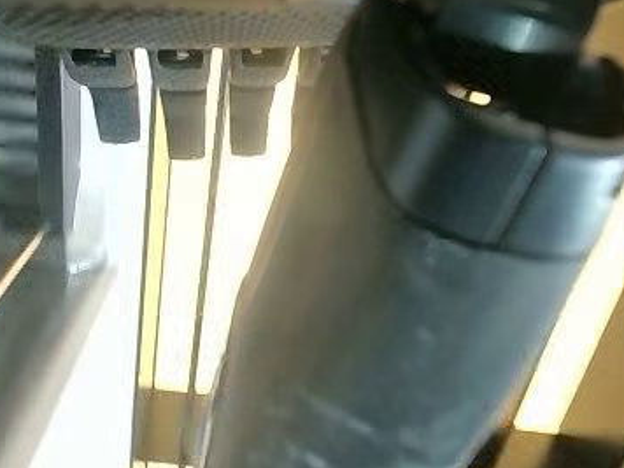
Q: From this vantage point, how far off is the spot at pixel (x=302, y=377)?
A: ~6.2 cm.
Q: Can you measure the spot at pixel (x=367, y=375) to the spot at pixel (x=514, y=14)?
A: ~3.9 cm.
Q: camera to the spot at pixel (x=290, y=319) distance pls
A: ~6.0 cm.
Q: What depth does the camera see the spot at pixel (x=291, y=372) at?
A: ~6.2 cm.
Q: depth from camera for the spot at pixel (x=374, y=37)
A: ~5.2 cm.
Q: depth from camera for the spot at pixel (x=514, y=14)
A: ~5.2 cm.
